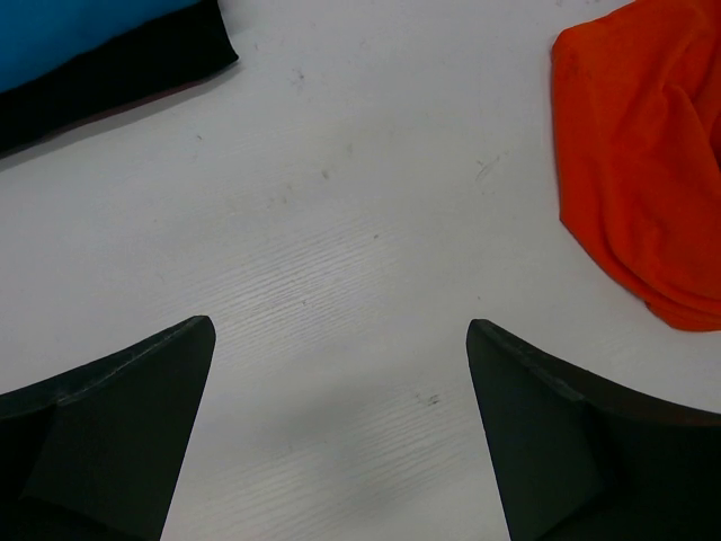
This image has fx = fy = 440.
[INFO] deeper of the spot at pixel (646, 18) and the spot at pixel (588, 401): spot at pixel (646, 18)
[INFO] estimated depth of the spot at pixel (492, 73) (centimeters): 36.8
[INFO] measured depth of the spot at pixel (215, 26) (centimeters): 33.1
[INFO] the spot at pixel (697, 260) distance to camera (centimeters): 32.6
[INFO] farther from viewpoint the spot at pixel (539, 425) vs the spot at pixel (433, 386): spot at pixel (433, 386)
